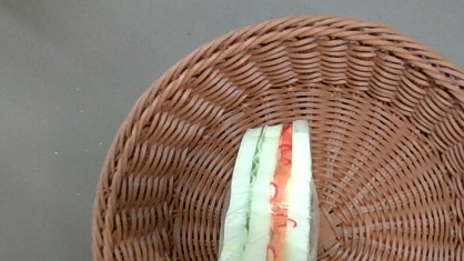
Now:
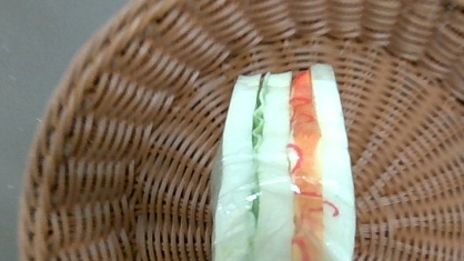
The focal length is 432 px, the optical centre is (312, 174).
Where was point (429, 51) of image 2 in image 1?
[397, 96]
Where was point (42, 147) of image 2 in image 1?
[111, 165]
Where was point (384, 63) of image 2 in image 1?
[365, 104]
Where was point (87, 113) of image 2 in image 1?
[143, 142]
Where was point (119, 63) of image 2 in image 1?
[167, 106]
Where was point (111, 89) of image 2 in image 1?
[160, 124]
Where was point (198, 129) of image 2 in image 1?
[222, 152]
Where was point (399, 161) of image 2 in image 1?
[374, 179]
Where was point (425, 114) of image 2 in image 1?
[396, 143]
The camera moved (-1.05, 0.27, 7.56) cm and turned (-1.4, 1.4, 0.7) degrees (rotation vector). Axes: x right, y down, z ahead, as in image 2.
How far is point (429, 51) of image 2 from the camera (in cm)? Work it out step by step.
In image 1: (397, 96)
Lens distortion: small
With the camera's turn undone = (397, 96) rotated by (1.4, -1.4, -0.7) degrees = (385, 84)
Shift in x = 385 - 429 = -44 px
Pixels from centre = 385 - 312 = 73 px
Depth = (focal length × move right - pixels from centre × move ahead) / shift = (432 × (-1.05) - 73 × 7.56) / (-44) = (-453.6 - 551.88) / (-44) = -1005.48 / (-44) = 22.9 cm
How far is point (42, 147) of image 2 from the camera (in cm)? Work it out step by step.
In image 1: (111, 165)
Lens distortion: small
With the camera's turn undone = (111, 165) rotated by (1.4, -1.4, -0.7) degrees = (98, 157)
Shift in x = 98 - 42 = 56 px
Pixels from centre = 98 - 312 = -214 px
Depth = (focal length × move right - pixels from centre × move ahead) / shift = (432 × (-1.05) - (-214) × 7.56) / 56 = (-453.6 - (-1617.84)) / 56 = 1164.24 / 56 = 20.8 cm
